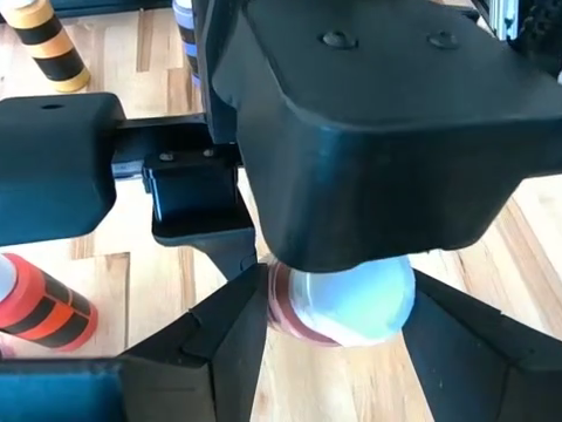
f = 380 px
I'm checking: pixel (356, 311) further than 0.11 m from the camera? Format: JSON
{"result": false}
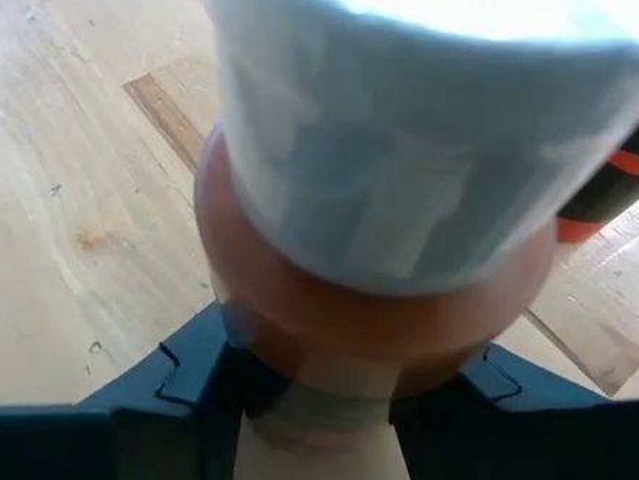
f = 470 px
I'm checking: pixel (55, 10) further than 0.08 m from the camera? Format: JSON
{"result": true}
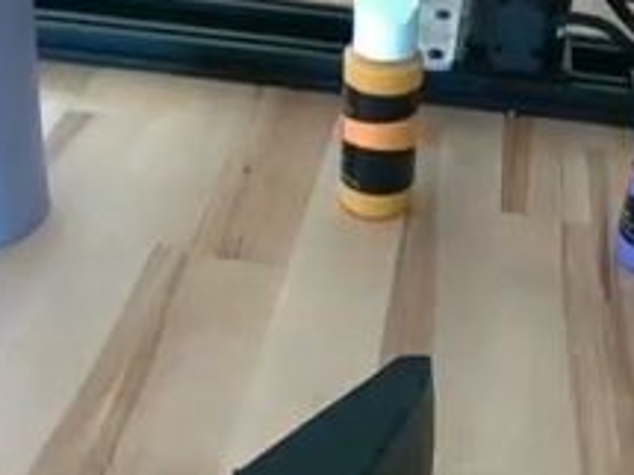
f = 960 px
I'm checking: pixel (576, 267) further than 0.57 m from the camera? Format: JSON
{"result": false}
